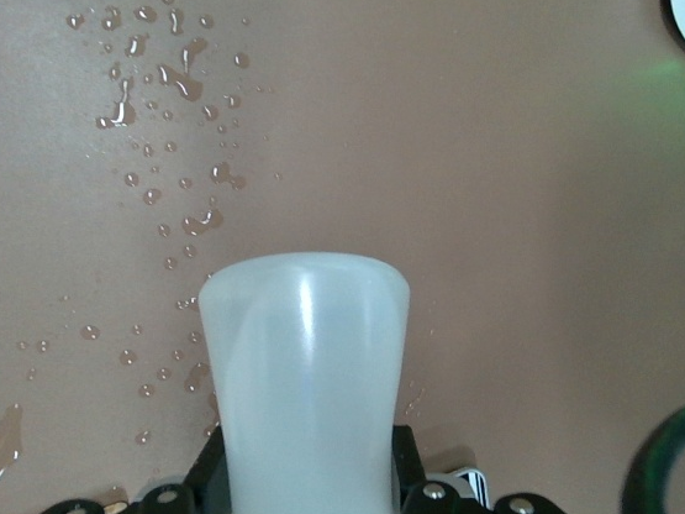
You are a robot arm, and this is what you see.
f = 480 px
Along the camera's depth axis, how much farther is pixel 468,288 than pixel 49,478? 10.4 centimeters
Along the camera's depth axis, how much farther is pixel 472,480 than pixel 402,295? 28.0 centimeters
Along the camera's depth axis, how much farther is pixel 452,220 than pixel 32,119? 11.3 centimeters
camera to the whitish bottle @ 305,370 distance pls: 13.5 centimeters
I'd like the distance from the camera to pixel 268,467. 13.4 centimeters
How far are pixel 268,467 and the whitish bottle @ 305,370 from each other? 3.0 centimeters
